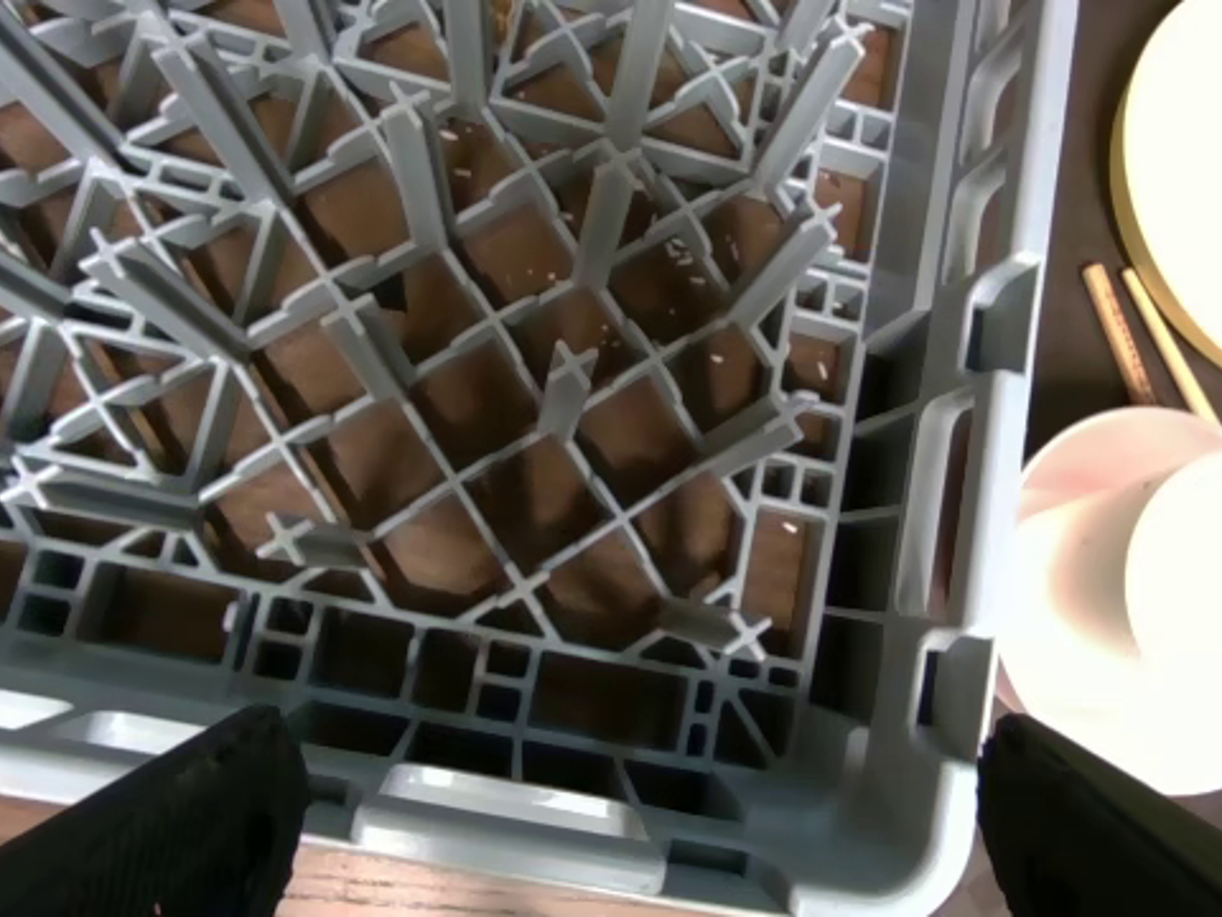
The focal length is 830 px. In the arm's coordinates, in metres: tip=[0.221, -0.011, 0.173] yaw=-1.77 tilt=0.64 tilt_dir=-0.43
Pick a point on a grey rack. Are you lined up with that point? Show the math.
Grey rack: at (698, 750)
Going straight down, the gripper lands at: (547, 653)
Offset right in the image ≈ 0.050 m
Offset up in the image ≈ -0.031 m
Image right, in the arm's axes = (cos(yaw), sin(yaw)) = (cos(-1.77), sin(-1.77)) = (-0.198, -0.980)
Image up, in the arm's axes = (-sin(yaw), cos(yaw)) = (0.980, -0.198)
Move = offset right × image right + offset up × image up = 0.050 × (-0.198, -0.980) + (-0.031) × (0.980, -0.198) = (-0.040, -0.043) m
New position = tip + move = (0.221, -0.011) + (-0.040, -0.043) = (0.181, -0.054) m
Length of the move = √((-0.040)² + (-0.043)²) = 0.059 m
Lined up (within 0.02 m)? 0.059 ≥ 0.02, so no
